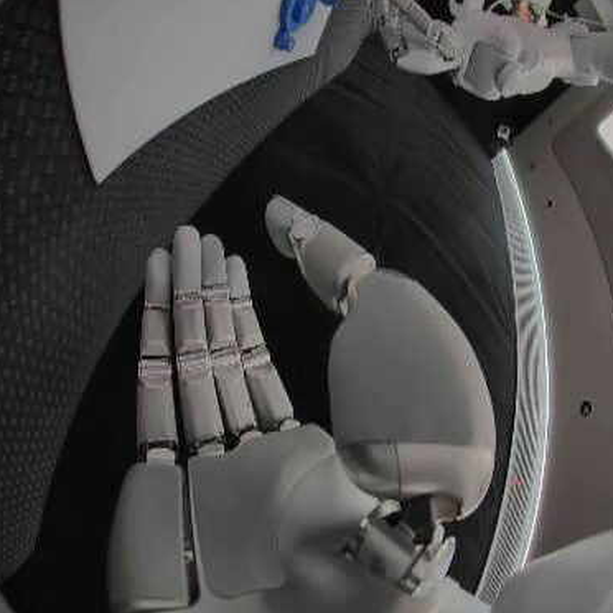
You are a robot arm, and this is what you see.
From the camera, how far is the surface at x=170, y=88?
11.5 cm
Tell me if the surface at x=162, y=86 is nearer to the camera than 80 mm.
No
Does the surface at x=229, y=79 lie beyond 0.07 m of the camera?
Yes
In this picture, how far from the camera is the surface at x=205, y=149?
21.3 cm
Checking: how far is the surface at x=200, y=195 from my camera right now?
26.3 cm
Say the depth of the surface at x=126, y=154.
11.2 cm
